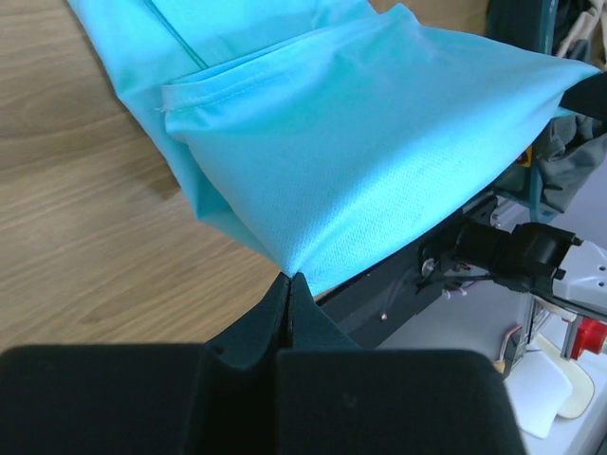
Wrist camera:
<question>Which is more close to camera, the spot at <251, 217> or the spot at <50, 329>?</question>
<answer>The spot at <251, 217></answer>
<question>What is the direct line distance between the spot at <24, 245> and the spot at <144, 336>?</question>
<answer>~11.1 cm</answer>
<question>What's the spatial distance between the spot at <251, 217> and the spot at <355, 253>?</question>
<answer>~4.5 cm</answer>
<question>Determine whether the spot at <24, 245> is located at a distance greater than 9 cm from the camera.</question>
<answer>Yes</answer>
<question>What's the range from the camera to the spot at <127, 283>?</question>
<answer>~27.1 cm</answer>
